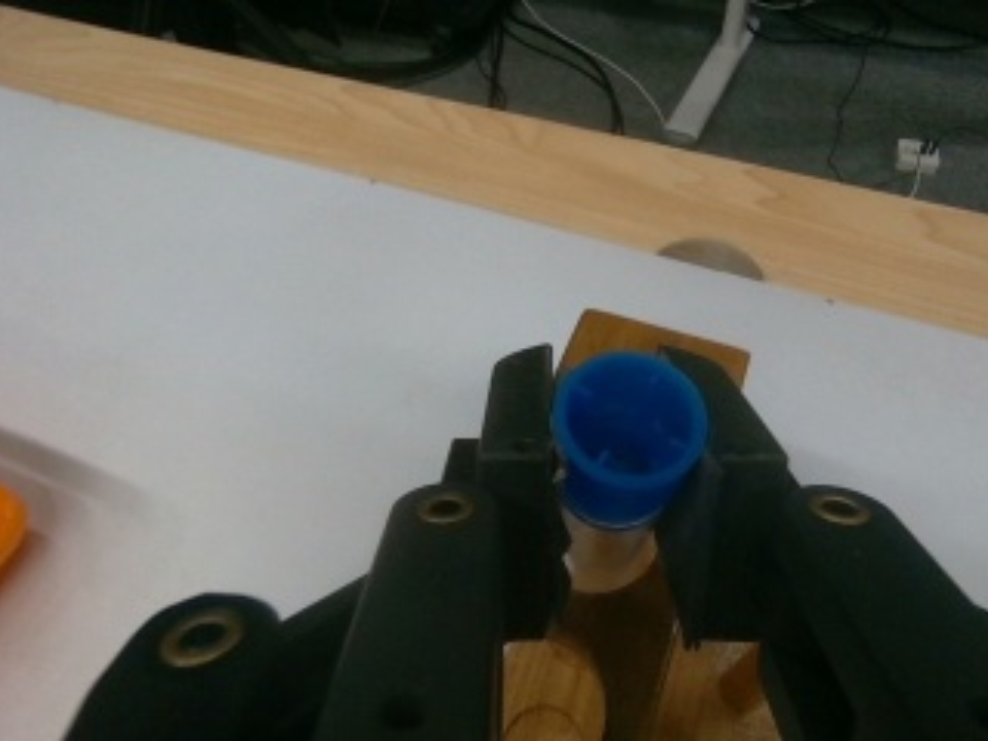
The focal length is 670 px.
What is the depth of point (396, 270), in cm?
27.0
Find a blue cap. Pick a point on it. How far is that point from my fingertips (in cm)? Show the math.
Where the fingertips would meet: at (589, 408), depth ≈ 11.2 cm
Blue cap: at (631, 421), depth ≈ 8.7 cm
Forward = object depth - fingertip depth = 8.7 - 11.2 = -2.5 cm
Right of the fingertips ≈ 0.3 cm
Down from the fingertips ≈ 0.0 cm
Straight-line distance = sqrt(forward^2 + right^2 + down^2) = sqrt((-2.5)^2 + 0.3^2 + 0.0^2) = 2.5 cm
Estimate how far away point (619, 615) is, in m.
0.09
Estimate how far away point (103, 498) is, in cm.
21.4
